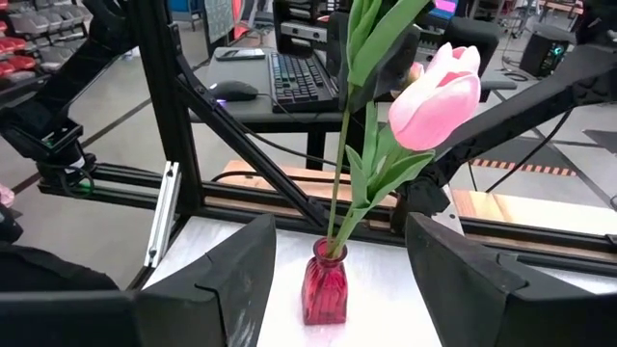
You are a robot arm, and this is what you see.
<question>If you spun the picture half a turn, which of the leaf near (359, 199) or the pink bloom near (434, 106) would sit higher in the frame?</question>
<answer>The leaf.</answer>
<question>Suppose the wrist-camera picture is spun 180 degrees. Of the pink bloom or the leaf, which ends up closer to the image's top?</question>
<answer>The leaf.</answer>
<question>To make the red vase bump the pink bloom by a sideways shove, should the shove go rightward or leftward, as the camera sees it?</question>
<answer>Rightward.</answer>
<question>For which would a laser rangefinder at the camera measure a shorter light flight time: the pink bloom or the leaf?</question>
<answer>The pink bloom.</answer>
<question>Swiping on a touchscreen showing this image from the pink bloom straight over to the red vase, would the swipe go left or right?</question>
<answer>Left.</answer>
